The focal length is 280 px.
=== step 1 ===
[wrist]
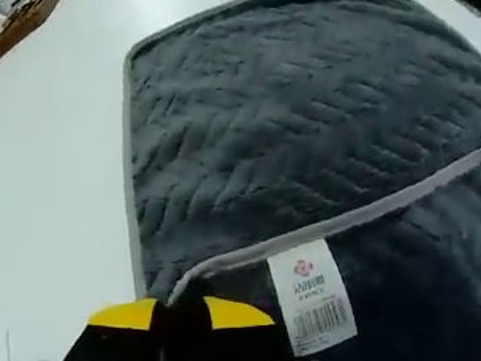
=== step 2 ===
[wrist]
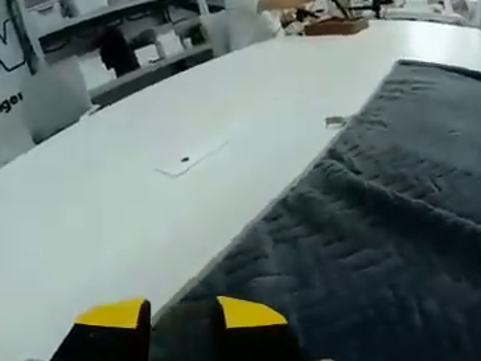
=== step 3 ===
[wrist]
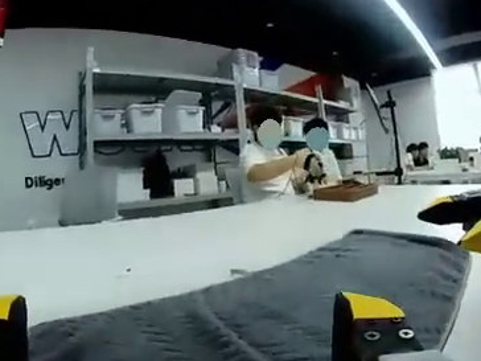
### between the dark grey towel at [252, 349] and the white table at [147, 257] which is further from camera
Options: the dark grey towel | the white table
the white table

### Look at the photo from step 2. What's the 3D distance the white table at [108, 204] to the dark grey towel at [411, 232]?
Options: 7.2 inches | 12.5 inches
12.5 inches

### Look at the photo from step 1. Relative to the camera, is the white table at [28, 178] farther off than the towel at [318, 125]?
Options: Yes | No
Yes

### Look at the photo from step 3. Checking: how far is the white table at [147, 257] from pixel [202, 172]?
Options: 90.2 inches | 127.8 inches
90.2 inches

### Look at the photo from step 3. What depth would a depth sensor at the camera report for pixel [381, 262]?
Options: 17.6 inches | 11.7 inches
17.6 inches

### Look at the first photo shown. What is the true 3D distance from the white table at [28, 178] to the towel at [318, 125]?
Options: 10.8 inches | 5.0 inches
10.8 inches

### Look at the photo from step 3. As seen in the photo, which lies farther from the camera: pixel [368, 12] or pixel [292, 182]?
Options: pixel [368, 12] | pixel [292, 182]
pixel [368, 12]

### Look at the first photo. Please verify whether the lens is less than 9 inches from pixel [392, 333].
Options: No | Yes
Yes

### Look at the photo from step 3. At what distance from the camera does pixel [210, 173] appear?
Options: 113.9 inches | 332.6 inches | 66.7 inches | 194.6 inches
113.9 inches

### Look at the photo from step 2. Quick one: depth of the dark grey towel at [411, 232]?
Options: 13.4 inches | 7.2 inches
7.2 inches

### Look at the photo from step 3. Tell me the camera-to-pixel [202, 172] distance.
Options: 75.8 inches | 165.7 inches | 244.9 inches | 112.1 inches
112.1 inches

